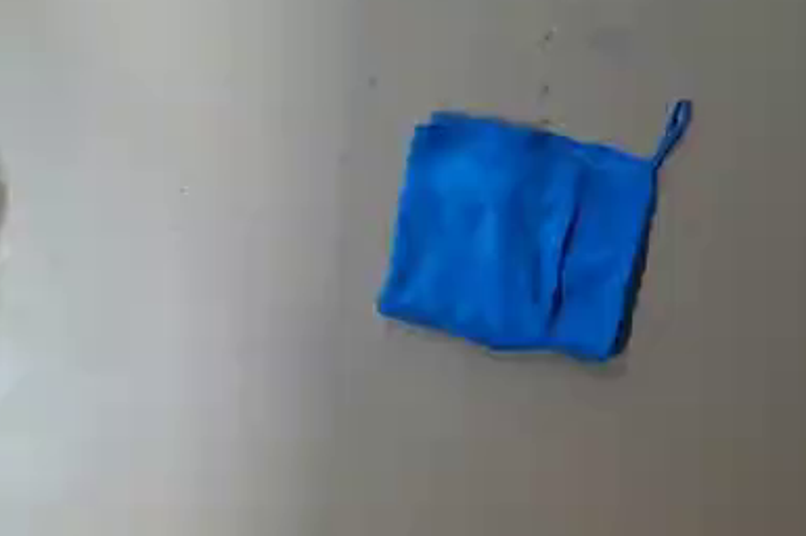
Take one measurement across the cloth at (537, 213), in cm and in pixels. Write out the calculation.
Actual size ≈ 17.0 cm
Edge pixels: (404, 185), (646, 236)
Apparent size = √((646 − 404)² + (236 − 185)²) = 247 px
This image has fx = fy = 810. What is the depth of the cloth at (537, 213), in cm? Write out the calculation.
Distance = focal length × actual size ÷ apparent size = 810 × 17.0 ÷ 247 = 55.7 cm
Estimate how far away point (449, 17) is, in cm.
54.6
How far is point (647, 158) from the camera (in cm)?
55.4
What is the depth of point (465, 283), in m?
0.564
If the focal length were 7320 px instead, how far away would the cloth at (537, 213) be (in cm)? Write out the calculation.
Distance = focal length × actual size ÷ apparent size = 7320 × 17.0 ÷ 247 = 503.8 cm
